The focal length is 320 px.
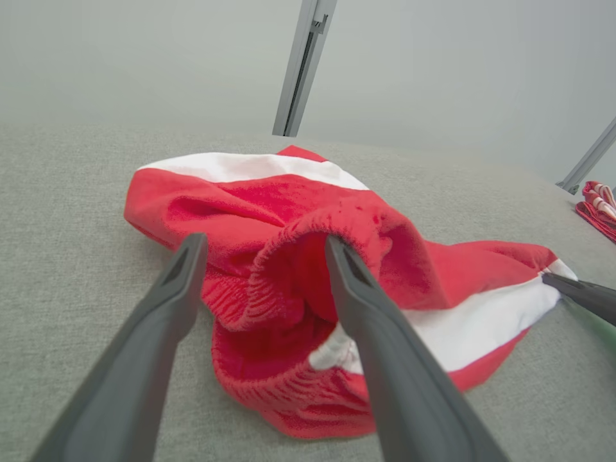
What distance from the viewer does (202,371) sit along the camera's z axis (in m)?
0.153

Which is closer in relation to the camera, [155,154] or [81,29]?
[155,154]

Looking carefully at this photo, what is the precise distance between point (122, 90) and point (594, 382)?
2.486ft

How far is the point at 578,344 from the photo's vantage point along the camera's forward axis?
252 millimetres

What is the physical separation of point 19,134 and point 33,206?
0.134 metres

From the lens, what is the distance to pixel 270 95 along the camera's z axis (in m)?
0.680

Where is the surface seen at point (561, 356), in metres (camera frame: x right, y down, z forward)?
(0.180, 0.089, 0.238)

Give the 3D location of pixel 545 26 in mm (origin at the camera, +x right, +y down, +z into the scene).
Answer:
(571, -493, 774)

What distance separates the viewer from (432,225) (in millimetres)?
316

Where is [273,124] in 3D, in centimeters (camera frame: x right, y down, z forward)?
(-8.1, -24.8, 72.4)

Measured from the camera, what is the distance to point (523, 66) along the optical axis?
83.0 centimetres

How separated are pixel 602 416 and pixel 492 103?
0.862 metres

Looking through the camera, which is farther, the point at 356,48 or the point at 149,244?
the point at 356,48

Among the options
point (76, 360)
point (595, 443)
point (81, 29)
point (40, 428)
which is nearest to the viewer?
point (40, 428)

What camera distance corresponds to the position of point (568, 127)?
1.015 meters

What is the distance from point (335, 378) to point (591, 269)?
1.176 feet

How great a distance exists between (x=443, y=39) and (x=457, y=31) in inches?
1.33

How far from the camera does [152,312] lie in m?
0.071

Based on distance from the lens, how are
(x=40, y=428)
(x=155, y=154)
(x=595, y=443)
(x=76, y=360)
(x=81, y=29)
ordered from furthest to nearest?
(x=81, y=29) → (x=155, y=154) → (x=595, y=443) → (x=76, y=360) → (x=40, y=428)

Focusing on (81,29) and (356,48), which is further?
(356,48)

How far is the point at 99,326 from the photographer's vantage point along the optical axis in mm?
152

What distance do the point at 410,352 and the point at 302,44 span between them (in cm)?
70.1

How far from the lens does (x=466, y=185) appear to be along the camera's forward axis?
0.421 m
